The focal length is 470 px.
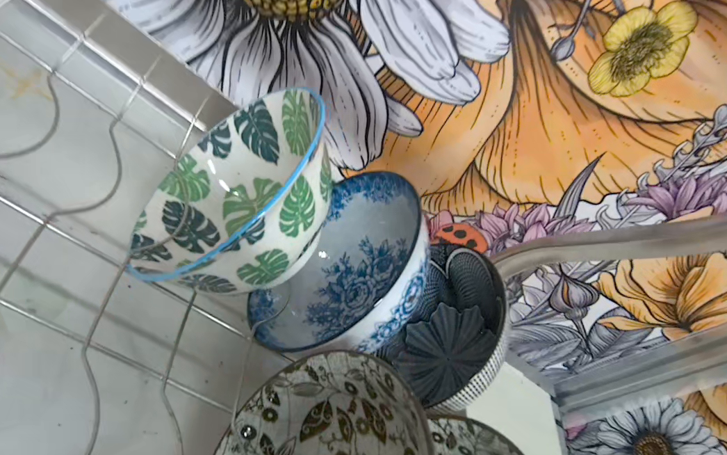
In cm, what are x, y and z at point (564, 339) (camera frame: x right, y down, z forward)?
(23.4, 12.7, 57.3)

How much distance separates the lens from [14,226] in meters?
0.225

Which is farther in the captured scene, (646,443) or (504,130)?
(646,443)

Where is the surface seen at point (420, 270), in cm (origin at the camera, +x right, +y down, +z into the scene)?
(2.7, 2.2, 23.6)

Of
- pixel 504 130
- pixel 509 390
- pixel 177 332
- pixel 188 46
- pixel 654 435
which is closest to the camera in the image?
pixel 177 332

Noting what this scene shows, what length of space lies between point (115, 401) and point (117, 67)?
0.586ft

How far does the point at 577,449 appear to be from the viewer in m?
0.601

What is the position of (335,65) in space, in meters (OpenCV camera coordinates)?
(-0.024, -0.112, 0.362)

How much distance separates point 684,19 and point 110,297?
0.394 m

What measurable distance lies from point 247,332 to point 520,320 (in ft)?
1.199

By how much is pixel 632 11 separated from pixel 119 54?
325 mm

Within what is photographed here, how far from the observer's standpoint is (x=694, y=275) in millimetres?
492

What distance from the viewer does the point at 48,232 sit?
237 mm

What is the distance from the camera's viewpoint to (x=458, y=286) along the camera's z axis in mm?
330

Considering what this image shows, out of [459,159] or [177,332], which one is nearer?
[177,332]

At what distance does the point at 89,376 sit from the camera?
0.213 meters

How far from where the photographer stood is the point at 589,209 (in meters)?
0.443

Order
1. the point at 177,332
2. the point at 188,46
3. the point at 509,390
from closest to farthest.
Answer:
the point at 177,332 < the point at 188,46 < the point at 509,390

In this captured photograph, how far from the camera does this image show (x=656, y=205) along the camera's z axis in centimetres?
43.7

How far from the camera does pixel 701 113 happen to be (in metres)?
0.379

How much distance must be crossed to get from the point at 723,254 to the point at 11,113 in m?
0.584

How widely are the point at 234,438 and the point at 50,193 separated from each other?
0.541 feet

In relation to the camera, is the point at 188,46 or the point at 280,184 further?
the point at 188,46
